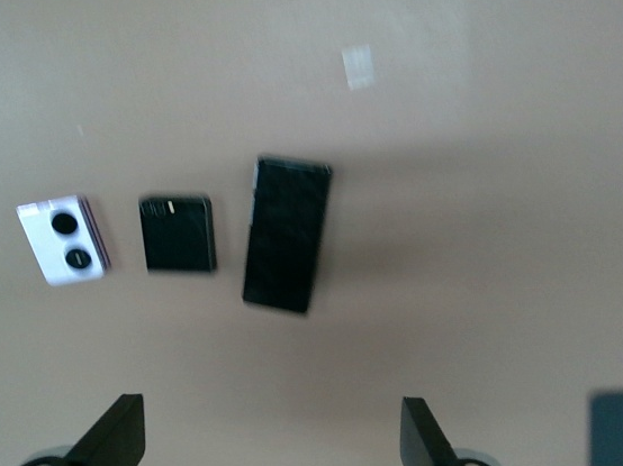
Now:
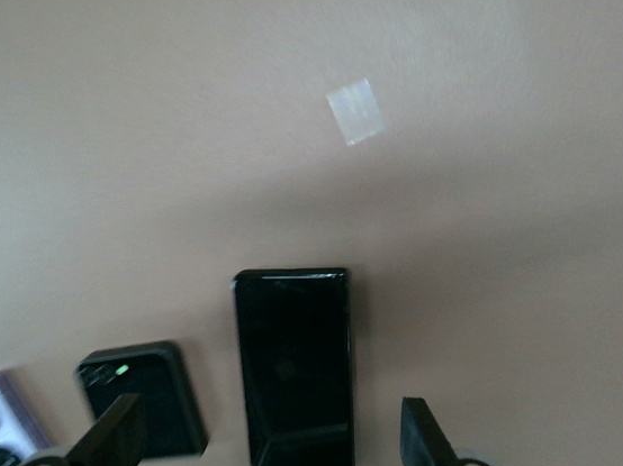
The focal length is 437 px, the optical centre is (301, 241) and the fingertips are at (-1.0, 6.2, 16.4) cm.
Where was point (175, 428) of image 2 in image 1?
[201, 253]
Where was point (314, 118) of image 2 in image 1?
[331, 63]
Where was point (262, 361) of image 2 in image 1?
[266, 217]
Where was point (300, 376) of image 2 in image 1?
[287, 231]
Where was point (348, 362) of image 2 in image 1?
[321, 227]
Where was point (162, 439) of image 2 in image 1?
[189, 259]
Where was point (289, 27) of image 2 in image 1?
[326, 0]
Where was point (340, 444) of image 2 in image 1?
[304, 278]
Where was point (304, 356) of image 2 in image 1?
[293, 218]
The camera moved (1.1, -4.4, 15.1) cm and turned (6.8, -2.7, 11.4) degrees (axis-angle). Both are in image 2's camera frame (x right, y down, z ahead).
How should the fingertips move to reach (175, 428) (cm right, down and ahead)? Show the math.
In image 1: (201, 253)
Lens distortion: small
With the camera's turn undone = (201, 253) rotated by (-6.8, 2.7, -11.4) degrees = (231, 322)
Parallax in y = 322 - 428 = -106 px
Pixels from centre = 322 - 241 = 81 px
Depth = (focal length * move down - pixels from centre * move ahead) / parallax = (437 * (-4.4) - 81 * 15.1) / (-106) = (-1922.8 - 1223.1) / (-106) = -3145.9 / (-106) = 29.7 cm
Right of the camera = (x - centre x) * depth / focal length = (175 - 301) * 29.7 / 437 = -8.6 cm
Down from the camera = (y - centre y) * depth / focal length = (428 - 241) * 29.7 / 437 = 12.7 cm
Offset = (right, down, depth) - fingertips = (-8.6, 12.7, 29.7) - (-1.0, 6.2, 16.4) = (-7.6, 6.5, 13.3) cm
Between the fingers? no
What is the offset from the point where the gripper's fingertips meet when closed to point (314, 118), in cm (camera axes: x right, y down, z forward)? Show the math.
In image 1: (331, 63)
Lens distortion: small
With the camera's turn undone = (331, 63) rotated by (-6.8, 2.7, -11.4) degrees = (321, 116)
Parallax in x = 321 - 314 = 7 px, too small to triangulate
Depth ~ 24.6 cm
Right of the camera = (x - centre x) * depth / focal length = (314 - 301) * 24.6 / 437 = 0.7 cm
Down from the camera = (y - centre y) * depth / focal length = (118 - 241) * 24.6 / 437 = -6.9 cm
Offset = (right, down, depth) - fingertips = (0.7, -6.9, 24.6) - (-1.0, 6.2, 16.4) = (1.7, -13.1, 8.2) cm
Between the fingers? no
